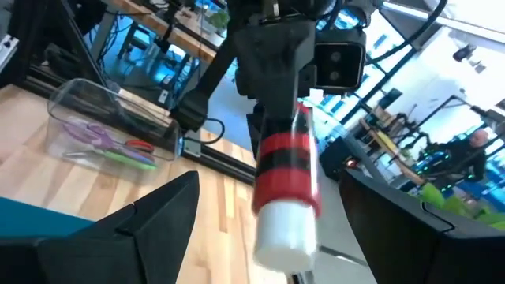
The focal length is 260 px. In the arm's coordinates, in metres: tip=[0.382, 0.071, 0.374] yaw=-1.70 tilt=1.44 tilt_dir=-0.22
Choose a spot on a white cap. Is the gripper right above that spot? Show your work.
White cap: at (286, 240)
Spot straight below the gripper: (272, 188)
Error right in the picture ≈ 0.009 m
Error up in the picture ≈ -0.020 m
Picture right, in the arm's axes = (cos(yaw), sin(yaw)) = (cos(-1.70), sin(-1.70)) = (-0.129, -0.992)
Picture up, in the arm's axes = (-sin(yaw), cos(yaw)) = (0.992, -0.129)
Move = error right × picture right + error up × picture up = 0.009 × (-0.129, -0.992) + (-0.020) × (0.992, -0.129) = (-0.021, -0.006) m
New position = tip + move = (0.382, 0.071) + (-0.021, -0.006) = (0.361, 0.065) m
Length of the move = √((-0.021)² + (-0.006)²) = 0.022 m
Lined up (within 0.02 m)? 0.022 ≥ 0.02, so no
